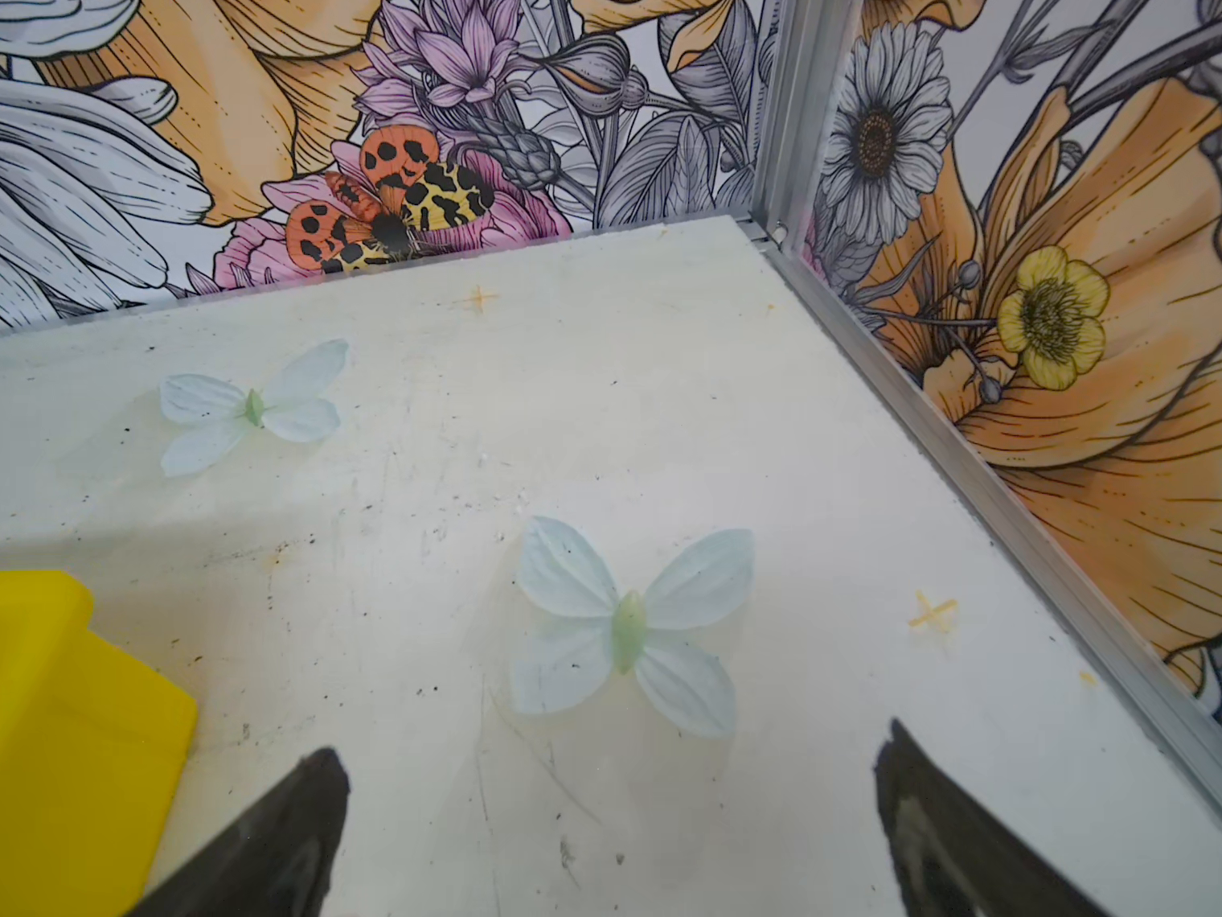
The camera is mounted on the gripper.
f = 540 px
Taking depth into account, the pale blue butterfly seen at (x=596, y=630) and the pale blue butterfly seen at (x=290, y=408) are 21.8 cm apart.
